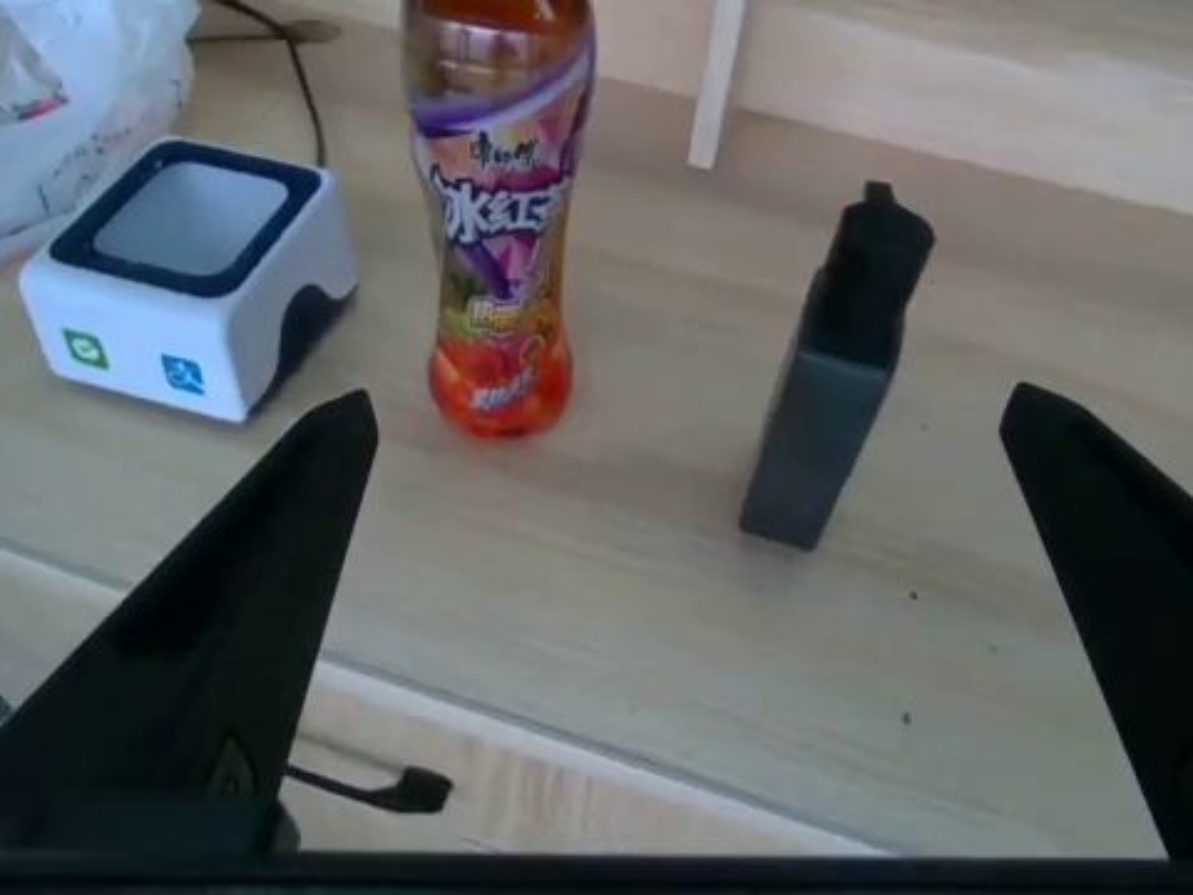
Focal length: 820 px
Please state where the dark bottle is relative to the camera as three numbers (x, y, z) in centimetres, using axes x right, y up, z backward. (6.7, 3.2, -25.6)
